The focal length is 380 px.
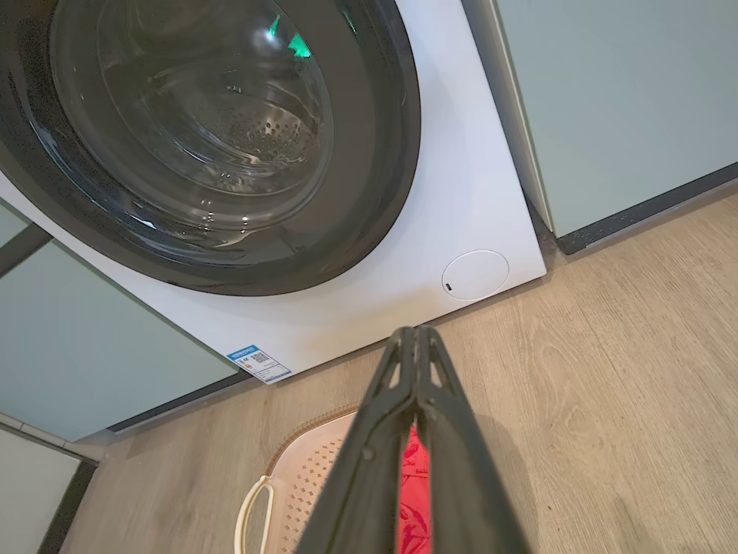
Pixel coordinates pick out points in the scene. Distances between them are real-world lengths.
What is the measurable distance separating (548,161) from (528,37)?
0.163 meters

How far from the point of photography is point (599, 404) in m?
0.473

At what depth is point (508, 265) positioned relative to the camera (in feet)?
1.986

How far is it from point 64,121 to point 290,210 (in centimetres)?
26.7

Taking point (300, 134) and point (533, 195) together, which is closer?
point (300, 134)

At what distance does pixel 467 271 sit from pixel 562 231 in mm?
165

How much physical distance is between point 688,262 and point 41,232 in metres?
0.946

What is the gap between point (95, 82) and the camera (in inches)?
17.42

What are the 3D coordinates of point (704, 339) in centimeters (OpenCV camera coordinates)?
(44.1, 8.3, 45.0)

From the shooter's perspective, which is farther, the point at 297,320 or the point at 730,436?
the point at 297,320

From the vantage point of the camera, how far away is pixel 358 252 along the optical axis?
531mm

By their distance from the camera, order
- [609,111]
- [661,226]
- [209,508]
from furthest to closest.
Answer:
[209,508], [661,226], [609,111]

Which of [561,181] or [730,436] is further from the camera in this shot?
[561,181]

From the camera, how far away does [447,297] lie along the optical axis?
0.651 meters

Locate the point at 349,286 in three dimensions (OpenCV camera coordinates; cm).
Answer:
(-3.1, 1.5, 62.8)

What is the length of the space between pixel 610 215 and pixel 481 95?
30.1cm

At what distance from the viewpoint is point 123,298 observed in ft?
2.156

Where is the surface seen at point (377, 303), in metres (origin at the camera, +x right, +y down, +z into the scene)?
(0.015, 0.045, 0.656)

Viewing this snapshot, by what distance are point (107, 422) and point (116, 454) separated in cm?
16.7

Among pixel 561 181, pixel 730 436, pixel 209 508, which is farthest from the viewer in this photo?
pixel 209 508

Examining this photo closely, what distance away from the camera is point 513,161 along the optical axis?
1.752 ft

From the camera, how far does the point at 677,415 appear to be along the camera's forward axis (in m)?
0.415

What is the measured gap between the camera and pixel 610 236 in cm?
63.5
